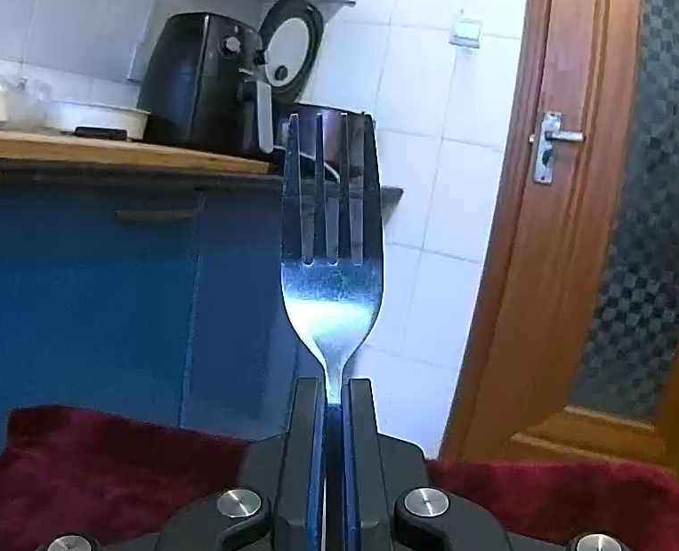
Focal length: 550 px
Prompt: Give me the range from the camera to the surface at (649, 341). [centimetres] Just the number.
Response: 121.6

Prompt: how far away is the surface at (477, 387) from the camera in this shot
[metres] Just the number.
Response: 1.391

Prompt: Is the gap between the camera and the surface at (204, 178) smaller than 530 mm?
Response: nope

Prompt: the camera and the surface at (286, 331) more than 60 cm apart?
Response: yep

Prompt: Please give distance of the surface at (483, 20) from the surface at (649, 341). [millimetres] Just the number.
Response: 927

